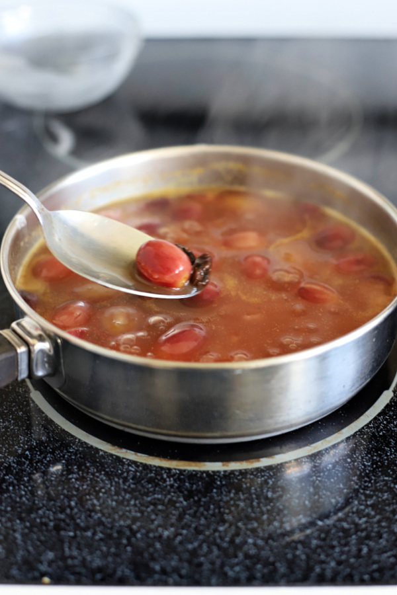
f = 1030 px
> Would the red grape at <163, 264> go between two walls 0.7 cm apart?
No.
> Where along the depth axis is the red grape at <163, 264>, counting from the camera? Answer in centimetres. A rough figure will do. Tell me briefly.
About 41 cm.
